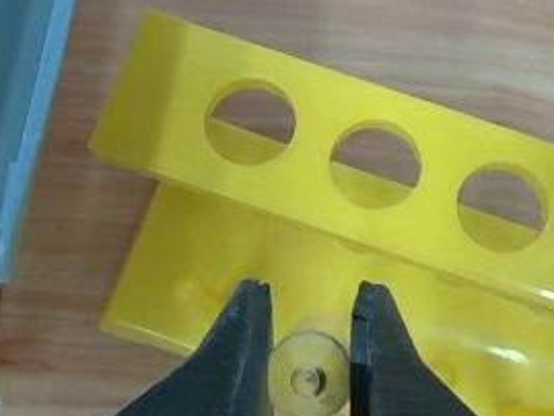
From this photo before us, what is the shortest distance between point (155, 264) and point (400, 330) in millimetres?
180

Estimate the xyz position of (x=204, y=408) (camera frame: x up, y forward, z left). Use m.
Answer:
(-0.020, 0.092, 0.007)

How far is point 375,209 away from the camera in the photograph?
21.2 centimetres

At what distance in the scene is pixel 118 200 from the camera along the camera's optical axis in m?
0.31

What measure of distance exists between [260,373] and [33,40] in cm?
10.9

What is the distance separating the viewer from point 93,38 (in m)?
0.32

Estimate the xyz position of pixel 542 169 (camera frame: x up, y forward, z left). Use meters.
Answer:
(0.009, 0.213, -0.066)

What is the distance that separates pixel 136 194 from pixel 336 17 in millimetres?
94

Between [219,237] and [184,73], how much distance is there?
7.8 centimetres

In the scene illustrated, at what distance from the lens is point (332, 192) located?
8.33 inches

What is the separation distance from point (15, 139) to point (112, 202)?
0.12m

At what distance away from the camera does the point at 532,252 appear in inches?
8.17

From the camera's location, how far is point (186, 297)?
0.28 m

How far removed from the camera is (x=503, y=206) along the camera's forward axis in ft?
0.98

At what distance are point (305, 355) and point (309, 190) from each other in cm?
8.8

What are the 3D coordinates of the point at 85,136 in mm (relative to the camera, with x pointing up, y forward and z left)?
(25, 311, 65)

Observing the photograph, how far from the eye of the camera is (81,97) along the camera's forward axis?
12.35 inches

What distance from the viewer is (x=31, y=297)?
0.985ft
